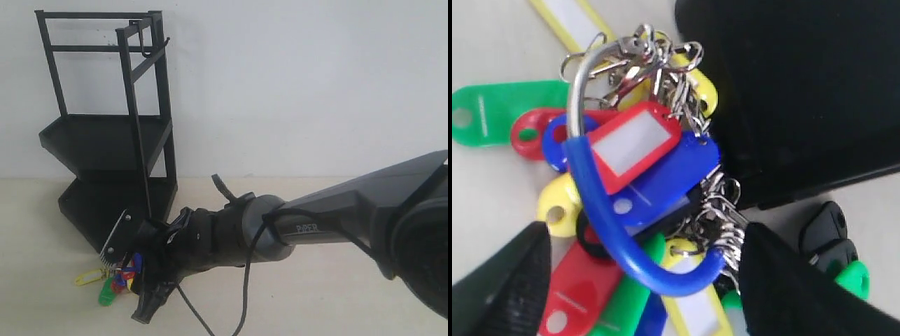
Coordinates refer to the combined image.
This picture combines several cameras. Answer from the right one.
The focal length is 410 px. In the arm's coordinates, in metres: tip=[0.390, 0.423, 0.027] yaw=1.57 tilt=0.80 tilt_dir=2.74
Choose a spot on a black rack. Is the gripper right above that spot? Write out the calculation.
Black rack: pixel (802, 66)
Where the gripper would land: (625, 257)
Gap right in the picture ≈ 0.047 m
Gap up in the picture ≈ 0.062 m
Picture right, in the arm's axes = (cos(yaw), sin(yaw)) = (cos(1.57), sin(1.57)) = (0.001, 1.000)
Picture up, in the arm's axes = (-sin(yaw), cos(yaw)) = (-1.000, 0.001)
Move = gap right × picture right + gap up × picture up = 0.047 × (0.001, 1.000) + 0.062 × (-1.000, 0.001) = (-0.062, 0.047) m
Target = tip + move = (0.390, 0.423) + (-0.062, 0.047) = (0.328, 0.470) m
Distance to move = √((-0.062)² + 0.047²) = 0.078 m
Lined up (within 0.02 m)? 0.078 ≥ 0.02, so no
